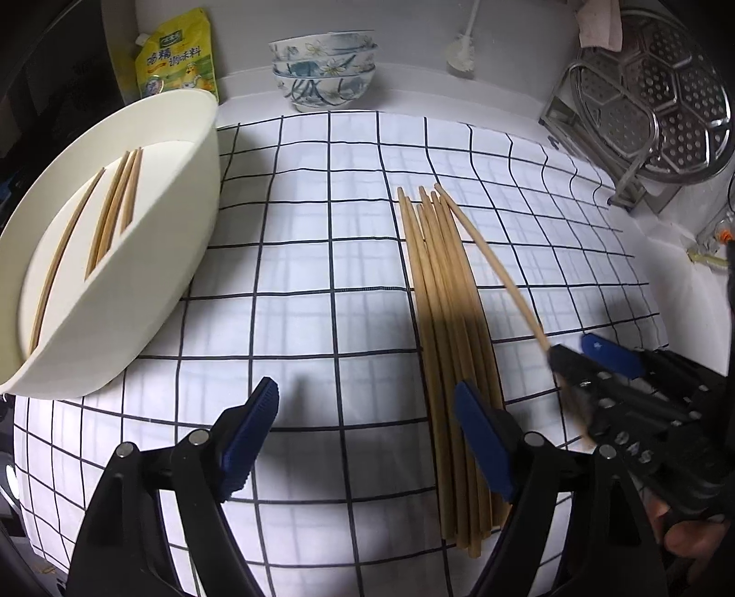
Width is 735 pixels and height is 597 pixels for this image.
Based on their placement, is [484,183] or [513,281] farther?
[484,183]

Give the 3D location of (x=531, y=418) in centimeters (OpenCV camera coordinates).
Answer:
(10.2, 6.8, 14.3)

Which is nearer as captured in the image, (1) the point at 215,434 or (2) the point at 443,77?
(1) the point at 215,434

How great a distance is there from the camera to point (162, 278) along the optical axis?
0.382 ft

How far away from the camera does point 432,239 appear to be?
7.49 inches

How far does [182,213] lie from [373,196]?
14.1cm

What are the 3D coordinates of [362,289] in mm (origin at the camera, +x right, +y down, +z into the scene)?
(-3, -11, 169)

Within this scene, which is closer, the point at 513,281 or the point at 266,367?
the point at 266,367

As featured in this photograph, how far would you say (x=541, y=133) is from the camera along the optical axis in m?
0.340

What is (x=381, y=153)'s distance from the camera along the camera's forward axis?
0.233m

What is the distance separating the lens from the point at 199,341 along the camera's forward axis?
0.475ft

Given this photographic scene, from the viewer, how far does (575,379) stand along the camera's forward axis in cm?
12.6

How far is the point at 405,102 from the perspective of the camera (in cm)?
31.0

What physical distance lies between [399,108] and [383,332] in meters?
0.308

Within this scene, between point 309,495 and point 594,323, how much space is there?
0.791ft

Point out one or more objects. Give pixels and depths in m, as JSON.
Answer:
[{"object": "white holder", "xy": [152, 257], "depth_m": 0.101}, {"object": "checked cloth", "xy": [299, 276], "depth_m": 0.170}]

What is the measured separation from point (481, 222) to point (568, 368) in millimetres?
133

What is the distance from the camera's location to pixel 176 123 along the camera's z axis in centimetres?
18.1
